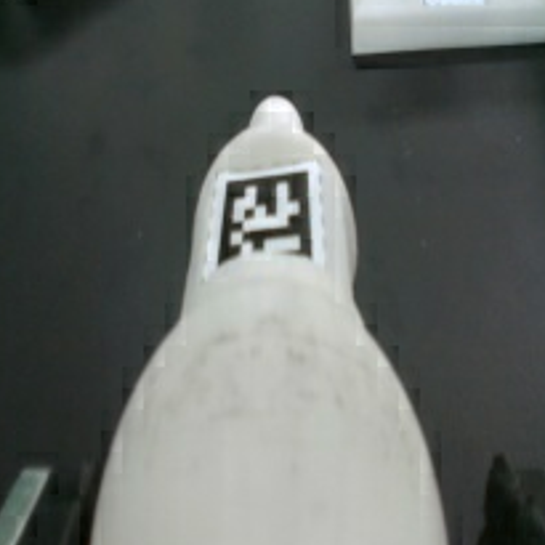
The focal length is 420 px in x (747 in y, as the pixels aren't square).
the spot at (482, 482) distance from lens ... 109 millimetres
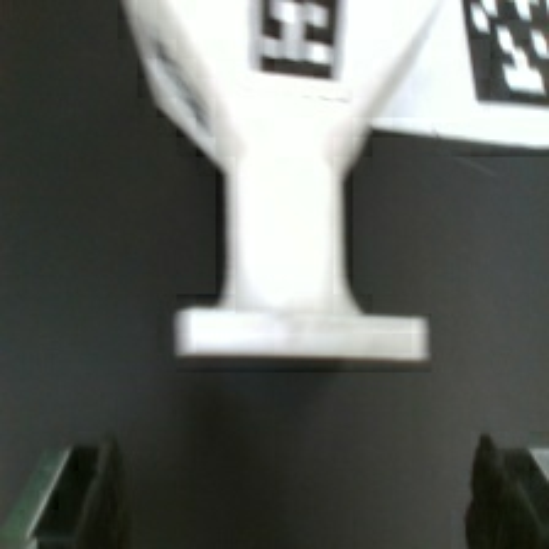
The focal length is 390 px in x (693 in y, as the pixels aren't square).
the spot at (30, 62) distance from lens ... 157 millimetres
